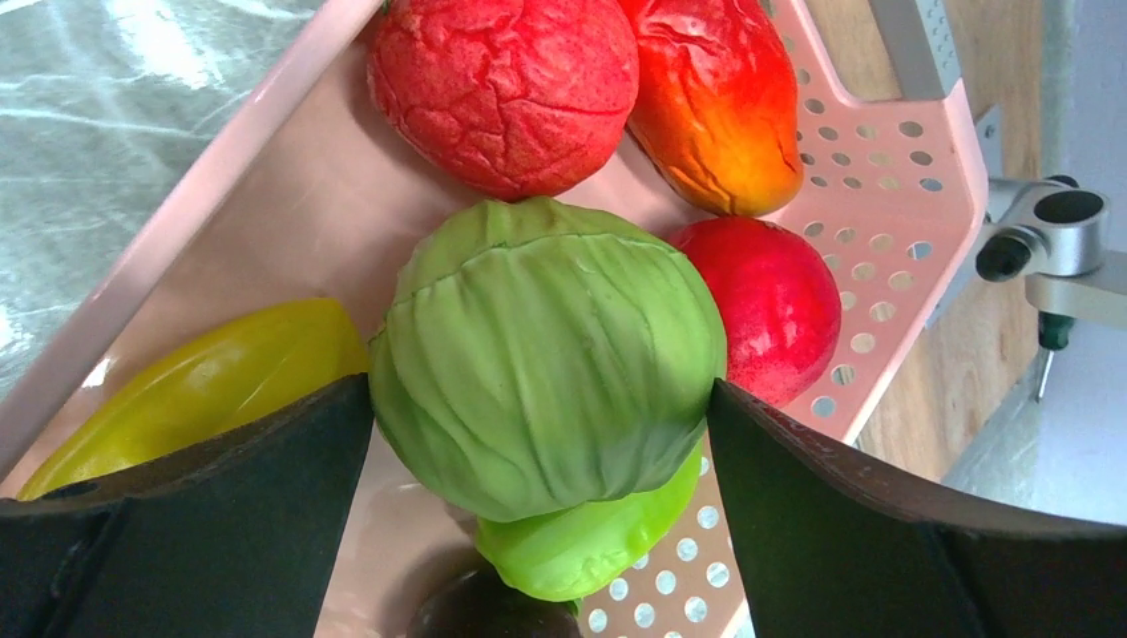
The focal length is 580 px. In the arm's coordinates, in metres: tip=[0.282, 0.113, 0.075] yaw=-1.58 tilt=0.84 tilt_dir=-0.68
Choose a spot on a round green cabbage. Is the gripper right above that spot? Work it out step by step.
Round green cabbage: pixel (549, 344)
Spot straight below the gripper: (538, 389)
Gap right in the image: about -0.014 m
Gap up in the image: about 0.022 m
Image right, in the arm's axes = (cos(yaw), sin(yaw)) = (cos(-1.58), sin(-1.58)) = (-0.009, -1.000)
Image up, in the arm's axes = (-sin(yaw), cos(yaw)) = (1.000, -0.009)
Move = gap right * image right + gap up * image up = -0.014 * (-0.009, -1.000) + 0.022 * (1.000, -0.009) = (0.022, 0.014) m
New position = tip + move = (0.282, 0.113) + (0.022, 0.014) = (0.304, 0.127) m
Distance to move = sqrt(0.022^2 + 0.014^2) = 0.026 m
Lined up (within 0.02 m)? 0.026 >= 0.02, so no
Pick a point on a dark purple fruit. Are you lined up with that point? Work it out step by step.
Dark purple fruit: pixel (475, 610)
Spot straight below the gripper: (538, 389)
Gap right in the image: about -0.007 m
Gap up in the image: about -0.087 m
Image right, in the arm's axes = (cos(yaw), sin(yaw)) = (cos(-1.58), sin(-1.58)) = (-0.009, -1.000)
Image up, in the arm's axes = (-sin(yaw), cos(yaw)) = (1.000, -0.009)
Move = gap right * image right + gap up * image up = -0.007 * (-0.009, -1.000) + (-0.087) * (1.000, -0.009) = (-0.087, 0.008) m
New position = tip + move = (0.282, 0.113) + (-0.087, 0.008) = (0.195, 0.121) m
Distance to move = sqrt((-0.087)^2 + 0.008^2) = 0.087 m
Lined up (within 0.02 m)? 0.087 >= 0.02, so no
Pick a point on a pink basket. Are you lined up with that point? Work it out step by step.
Pink basket: pixel (885, 209)
Spot straight below the gripper: (538, 389)
Gap right in the image: about 0.163 m
Gap up in the image: about 0.041 m
Image right, in the arm's axes = (cos(yaw), sin(yaw)) = (cos(-1.58), sin(-1.58)) = (-0.009, -1.000)
Image up, in the arm's axes = (-sin(yaw), cos(yaw)) = (1.000, -0.009)
Move = gap right * image right + gap up * image up = 0.163 * (-0.009, -1.000) + 0.041 * (1.000, -0.009) = (0.040, -0.163) m
New position = tip + move = (0.282, 0.113) + (0.040, -0.163) = (0.322, -0.050) m
Distance to move = sqrt(0.040^2 + (-0.163)^2) = 0.168 m
Lined up (within 0.02 m)? 0.168 >= 0.02, so no
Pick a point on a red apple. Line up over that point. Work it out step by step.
Red apple: pixel (764, 271)
Spot straight below the gripper: (538, 389)
Gap right in the image: about 0.084 m
Gap up in the image: about 0.024 m
Image right, in the arm's axes = (cos(yaw), sin(yaw)) = (cos(-1.58), sin(-1.58)) = (-0.009, -1.000)
Image up, in the arm's axes = (-sin(yaw), cos(yaw)) = (1.000, -0.009)
Move = gap right * image right + gap up * image up = 0.084 * (-0.009, -1.000) + 0.024 * (1.000, -0.009) = (0.023, -0.084) m
New position = tip + move = (0.282, 0.113) + (0.023, -0.084) = (0.305, 0.029) m
Distance to move = sqrt(0.023^2 + (-0.084)^2) = 0.087 m
Lined up before moving (within 0.02 m)? 0.087 >= 0.02, so no
